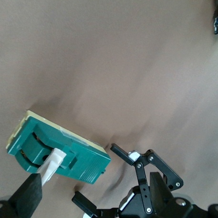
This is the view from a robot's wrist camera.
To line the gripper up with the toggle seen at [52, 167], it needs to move 3.9 centimeters left.
